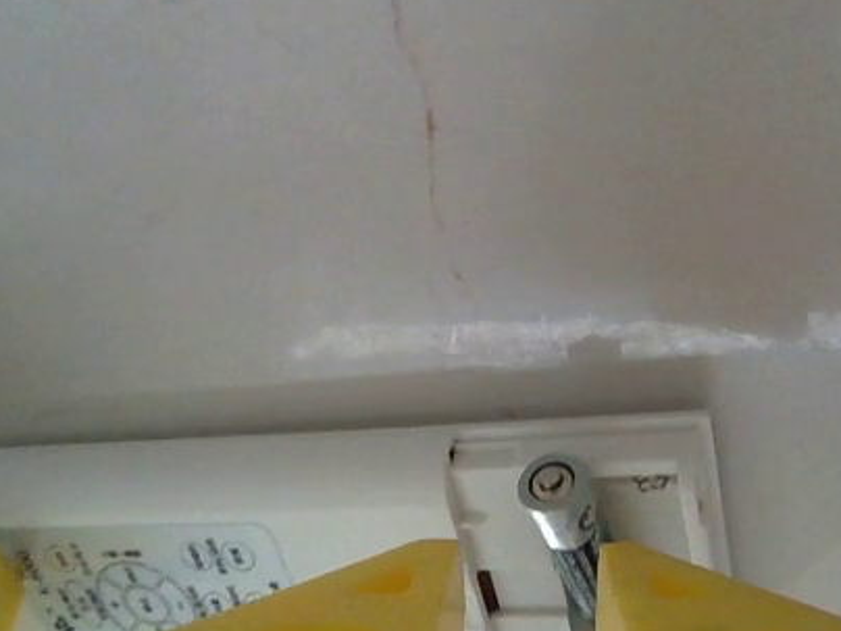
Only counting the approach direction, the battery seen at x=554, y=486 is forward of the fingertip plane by 1.7 cm.
